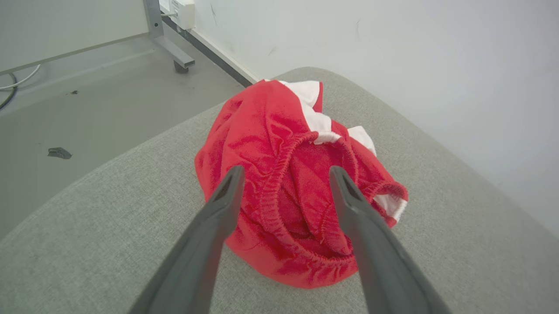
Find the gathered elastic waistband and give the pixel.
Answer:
[273, 182]

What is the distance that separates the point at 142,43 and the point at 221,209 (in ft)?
3.116

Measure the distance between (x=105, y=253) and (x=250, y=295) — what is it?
10.0cm

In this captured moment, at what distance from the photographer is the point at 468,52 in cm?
35.0

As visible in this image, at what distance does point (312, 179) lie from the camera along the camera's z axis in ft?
0.475

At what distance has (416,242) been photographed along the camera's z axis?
7.42 inches

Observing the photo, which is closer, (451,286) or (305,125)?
(305,125)

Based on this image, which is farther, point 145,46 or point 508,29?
point 145,46

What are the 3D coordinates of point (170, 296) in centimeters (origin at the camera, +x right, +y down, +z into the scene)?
(-2.8, 3.4, 5.3)

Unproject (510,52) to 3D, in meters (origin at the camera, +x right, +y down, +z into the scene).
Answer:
(0.372, -0.185, 0.318)

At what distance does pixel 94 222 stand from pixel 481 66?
565 millimetres

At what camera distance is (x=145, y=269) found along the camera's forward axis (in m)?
0.136

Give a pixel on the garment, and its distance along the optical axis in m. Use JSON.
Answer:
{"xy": [262, 130], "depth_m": 0.145}

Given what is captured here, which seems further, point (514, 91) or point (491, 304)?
point (514, 91)

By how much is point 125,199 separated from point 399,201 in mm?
200

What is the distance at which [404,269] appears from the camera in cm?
6.1

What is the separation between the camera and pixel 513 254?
0.212 metres

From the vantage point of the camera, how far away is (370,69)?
45.9 centimetres

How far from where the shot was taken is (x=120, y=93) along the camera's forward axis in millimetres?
601
